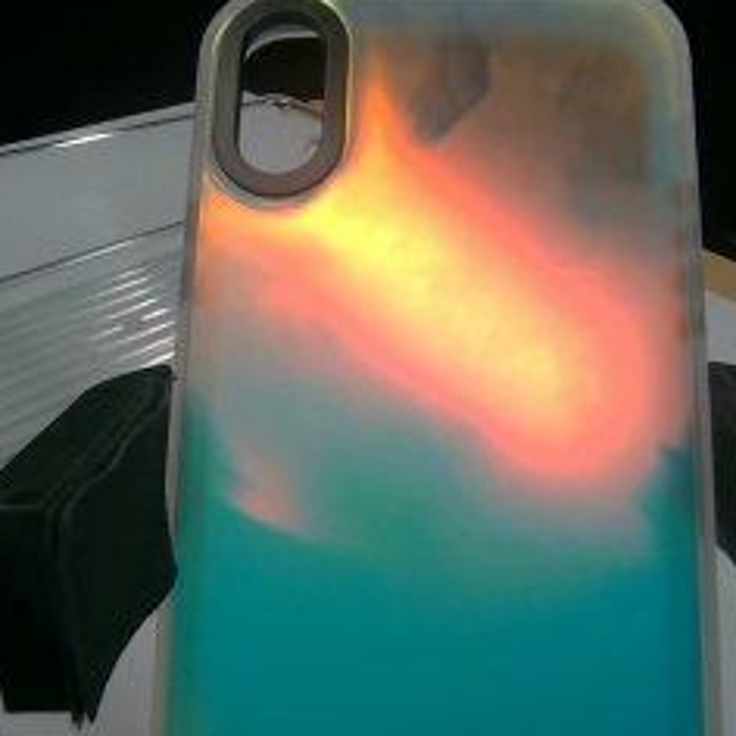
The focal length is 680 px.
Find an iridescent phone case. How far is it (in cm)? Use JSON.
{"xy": [444, 541], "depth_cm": 8.1}
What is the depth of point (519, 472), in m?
0.082
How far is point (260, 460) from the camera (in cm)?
8.2
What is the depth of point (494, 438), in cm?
8.3
